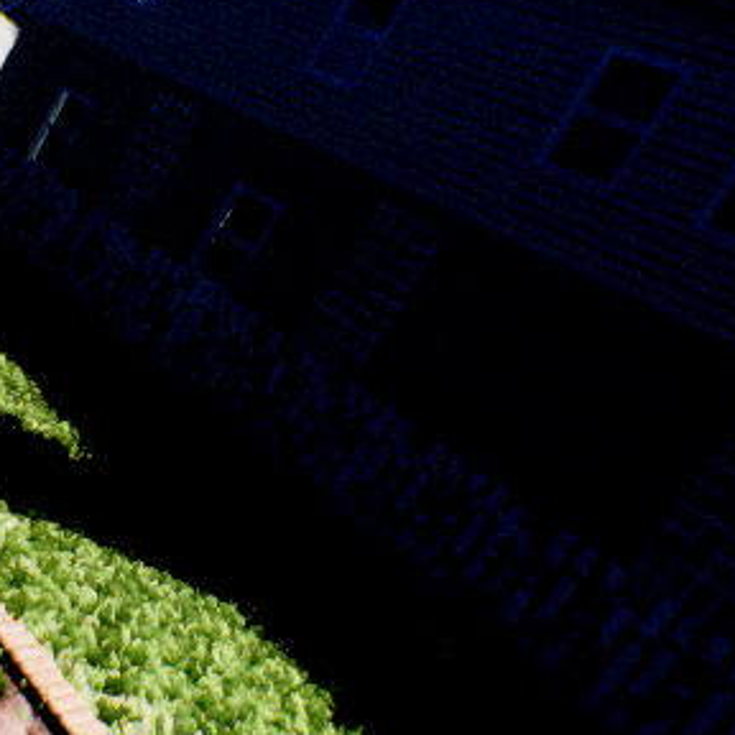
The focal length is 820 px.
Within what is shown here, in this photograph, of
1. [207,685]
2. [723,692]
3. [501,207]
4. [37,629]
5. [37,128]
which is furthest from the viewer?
[37,128]

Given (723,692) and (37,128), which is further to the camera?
(37,128)

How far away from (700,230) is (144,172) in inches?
332

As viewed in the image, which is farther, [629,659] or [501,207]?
[501,207]

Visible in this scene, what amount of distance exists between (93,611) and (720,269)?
8187 millimetres

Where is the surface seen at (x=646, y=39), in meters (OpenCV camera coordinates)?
(3.14, -3.85, 10.74)

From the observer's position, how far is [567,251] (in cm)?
1056

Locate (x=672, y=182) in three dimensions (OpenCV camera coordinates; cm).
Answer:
(328, -207, 1027)

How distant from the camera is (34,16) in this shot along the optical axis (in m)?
15.7

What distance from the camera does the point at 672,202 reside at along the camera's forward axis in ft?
33.5

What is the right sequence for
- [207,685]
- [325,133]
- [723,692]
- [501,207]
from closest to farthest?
[207,685]
[723,692]
[501,207]
[325,133]

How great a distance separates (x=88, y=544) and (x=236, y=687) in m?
1.12

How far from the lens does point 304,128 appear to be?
12.5 m

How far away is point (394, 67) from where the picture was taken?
12059 mm

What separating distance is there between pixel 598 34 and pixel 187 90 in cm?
636

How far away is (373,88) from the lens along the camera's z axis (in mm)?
12124

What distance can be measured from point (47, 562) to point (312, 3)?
11.2m

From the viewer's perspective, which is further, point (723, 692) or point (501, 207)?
point (501, 207)

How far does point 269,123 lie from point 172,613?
9956mm

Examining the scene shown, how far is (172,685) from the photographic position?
365 cm

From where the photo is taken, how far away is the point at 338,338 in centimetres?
1153

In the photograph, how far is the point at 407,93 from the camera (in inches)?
468

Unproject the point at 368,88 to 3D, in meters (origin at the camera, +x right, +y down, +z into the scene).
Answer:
(-0.09, -4.00, 12.16)
